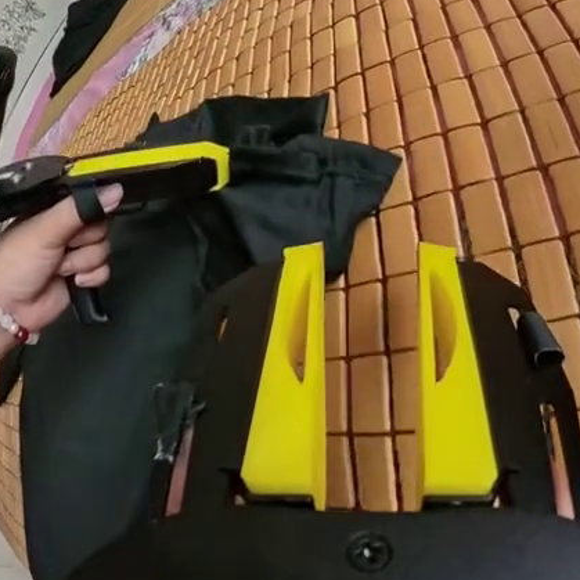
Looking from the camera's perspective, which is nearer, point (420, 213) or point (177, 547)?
point (177, 547)

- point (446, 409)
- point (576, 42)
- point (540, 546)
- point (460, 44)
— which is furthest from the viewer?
point (460, 44)

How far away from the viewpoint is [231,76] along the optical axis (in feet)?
1.151

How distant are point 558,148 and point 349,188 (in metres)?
0.115

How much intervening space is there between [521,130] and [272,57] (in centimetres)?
24.9

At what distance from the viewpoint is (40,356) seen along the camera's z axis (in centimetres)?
38.3

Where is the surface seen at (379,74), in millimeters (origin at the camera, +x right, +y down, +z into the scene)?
(56, -145, 230)

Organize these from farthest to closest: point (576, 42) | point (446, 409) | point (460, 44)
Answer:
point (460, 44) → point (576, 42) → point (446, 409)

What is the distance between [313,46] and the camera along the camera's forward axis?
28.3 cm

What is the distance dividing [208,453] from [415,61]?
0.810ft

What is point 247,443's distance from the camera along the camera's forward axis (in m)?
0.070

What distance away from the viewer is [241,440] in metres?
0.070

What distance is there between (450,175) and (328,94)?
119mm

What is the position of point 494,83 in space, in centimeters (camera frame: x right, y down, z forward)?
(11.1, -11.5, 17.5)

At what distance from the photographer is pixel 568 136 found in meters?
0.145

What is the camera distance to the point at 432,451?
6.2 cm

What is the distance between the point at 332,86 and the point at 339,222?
0.120 m

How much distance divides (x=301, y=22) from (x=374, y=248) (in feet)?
0.812

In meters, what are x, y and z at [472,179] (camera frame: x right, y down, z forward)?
(0.091, -0.055, 0.175)

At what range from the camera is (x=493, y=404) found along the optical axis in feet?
0.217

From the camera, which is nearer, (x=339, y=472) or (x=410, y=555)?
(x=410, y=555)

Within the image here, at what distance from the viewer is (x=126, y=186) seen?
0.210 meters
